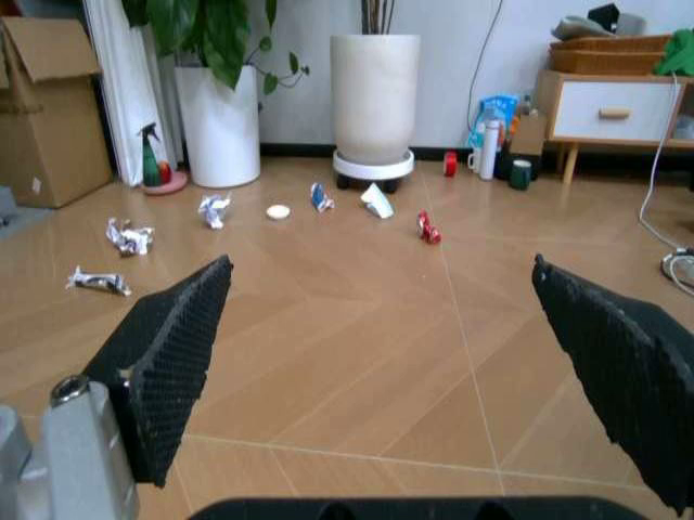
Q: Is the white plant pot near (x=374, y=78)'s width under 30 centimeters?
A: no
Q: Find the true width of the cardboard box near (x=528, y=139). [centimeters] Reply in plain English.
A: The cardboard box near (x=528, y=139) is roughly 13.0 centimeters across.
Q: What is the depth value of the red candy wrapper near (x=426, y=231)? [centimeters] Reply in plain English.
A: The scene depth at the red candy wrapper near (x=426, y=231) is 123.8 centimeters.
